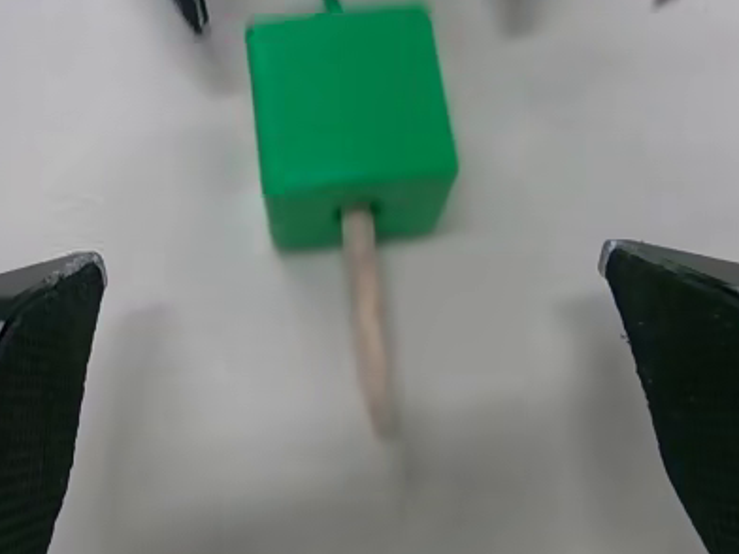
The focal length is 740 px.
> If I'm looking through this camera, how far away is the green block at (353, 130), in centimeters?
Close to 10.4cm.
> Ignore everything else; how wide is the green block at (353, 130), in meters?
That'd be about 0.027m.
